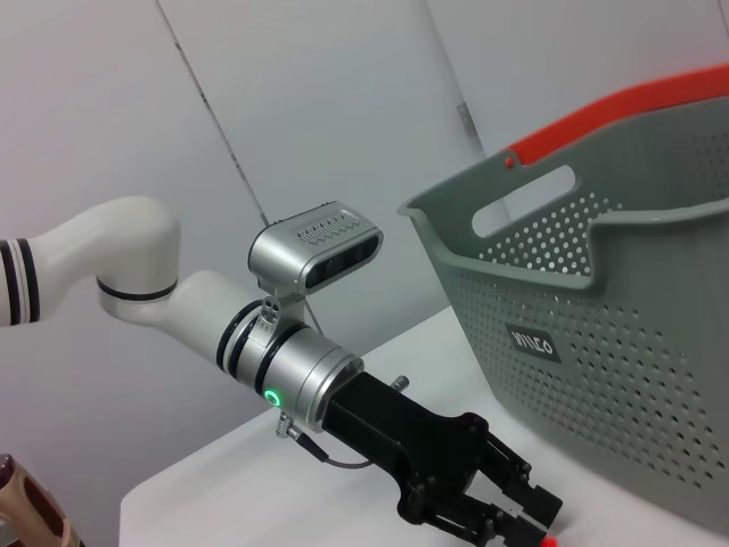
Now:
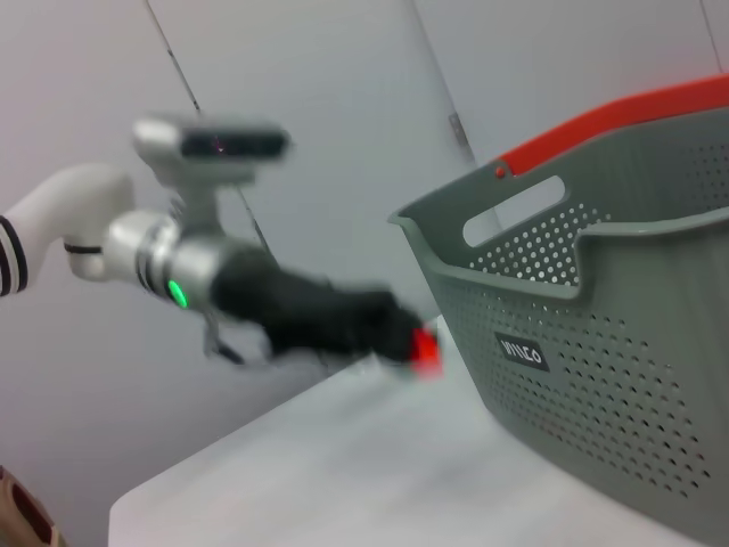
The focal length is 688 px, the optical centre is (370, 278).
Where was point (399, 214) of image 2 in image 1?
[408, 205]
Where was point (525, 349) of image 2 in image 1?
[536, 340]
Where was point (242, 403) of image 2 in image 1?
[251, 396]
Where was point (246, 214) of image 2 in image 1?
[254, 207]
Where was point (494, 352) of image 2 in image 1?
[505, 343]
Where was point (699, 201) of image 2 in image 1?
[712, 189]
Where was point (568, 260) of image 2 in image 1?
[579, 250]
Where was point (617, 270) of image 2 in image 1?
[631, 259]
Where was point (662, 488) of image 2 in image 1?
[675, 478]
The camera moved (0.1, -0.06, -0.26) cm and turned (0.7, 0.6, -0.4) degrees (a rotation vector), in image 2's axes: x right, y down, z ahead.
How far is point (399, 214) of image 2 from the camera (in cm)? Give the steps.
Same point in image 1: (408, 205)
Lens distortion: small
Without the rotation = (408, 205) rotated by (-0.7, -0.6, 0.4) degrees = (401, 214)
Shift in x = 401 - 399 = 2 px, too small to triangulate
Depth by eye: about 56.6 cm
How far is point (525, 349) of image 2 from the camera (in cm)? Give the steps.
Same point in image 1: (536, 340)
Lens distortion: small
Without the rotation = (536, 340) rotated by (-0.7, -0.6, 0.4) degrees = (528, 349)
Shift in x = 528 - 525 = 3 px, too small to triangulate
Depth by eye: about 43.8 cm
